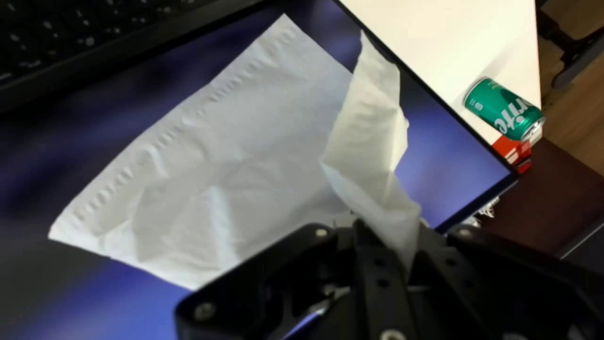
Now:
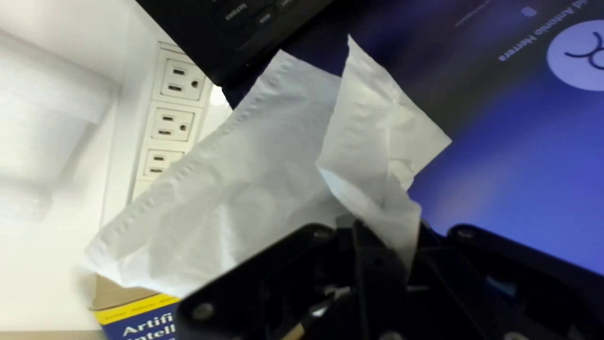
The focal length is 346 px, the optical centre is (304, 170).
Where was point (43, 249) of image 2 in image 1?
out of view
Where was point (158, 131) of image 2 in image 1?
out of view
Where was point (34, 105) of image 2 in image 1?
out of view
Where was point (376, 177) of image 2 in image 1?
moved
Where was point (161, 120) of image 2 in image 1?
out of view
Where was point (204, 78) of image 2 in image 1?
out of view
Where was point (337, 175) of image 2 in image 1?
moved
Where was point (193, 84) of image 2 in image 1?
out of view
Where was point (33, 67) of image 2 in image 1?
out of view
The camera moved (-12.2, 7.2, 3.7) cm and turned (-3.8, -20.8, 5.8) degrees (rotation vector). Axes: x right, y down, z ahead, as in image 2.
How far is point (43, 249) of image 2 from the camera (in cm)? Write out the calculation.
In image 1: out of view, so can't triangulate
Depth by eye ≈ 28.7 cm
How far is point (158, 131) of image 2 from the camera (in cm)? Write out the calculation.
In image 1: out of view, so can't triangulate
Depth by eye ≈ 26.1 cm
